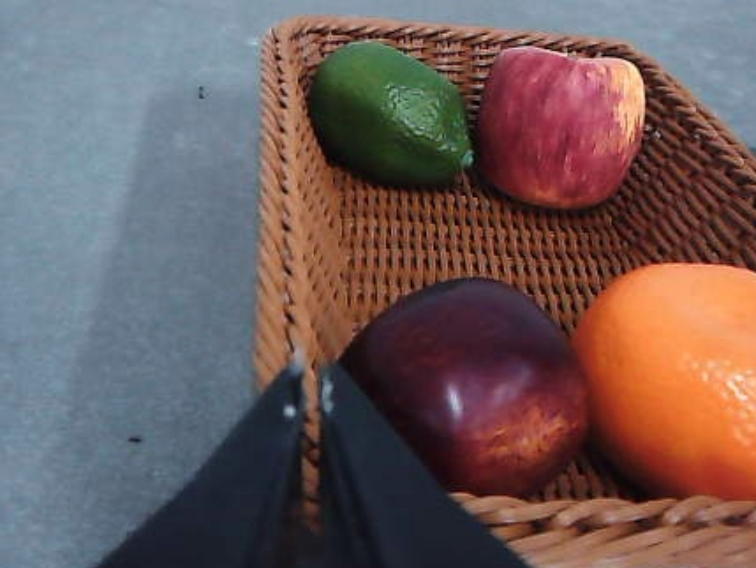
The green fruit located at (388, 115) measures 5.8 cm across.
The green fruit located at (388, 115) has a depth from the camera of 35.0 cm.
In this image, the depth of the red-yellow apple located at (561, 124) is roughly 33.2 cm.
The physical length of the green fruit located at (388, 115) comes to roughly 8.4 cm.
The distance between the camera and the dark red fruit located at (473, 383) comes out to 19.9 cm.
